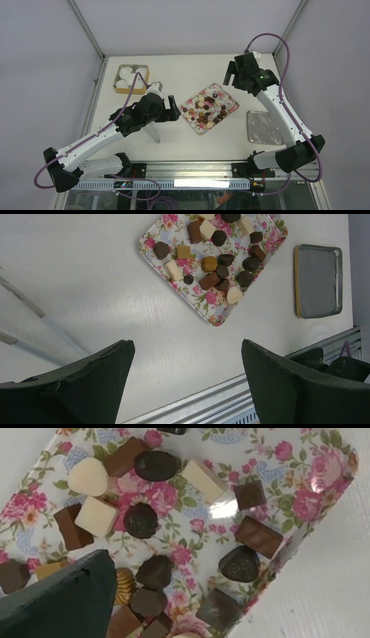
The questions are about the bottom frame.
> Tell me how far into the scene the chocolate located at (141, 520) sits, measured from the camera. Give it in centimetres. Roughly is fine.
39
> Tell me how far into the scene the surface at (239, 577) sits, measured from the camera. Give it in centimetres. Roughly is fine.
38
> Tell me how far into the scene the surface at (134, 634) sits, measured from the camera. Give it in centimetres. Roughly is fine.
42
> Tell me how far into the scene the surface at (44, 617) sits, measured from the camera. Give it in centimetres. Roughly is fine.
11
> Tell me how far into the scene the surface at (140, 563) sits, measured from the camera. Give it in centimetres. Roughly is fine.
41
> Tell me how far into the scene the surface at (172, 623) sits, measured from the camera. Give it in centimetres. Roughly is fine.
41
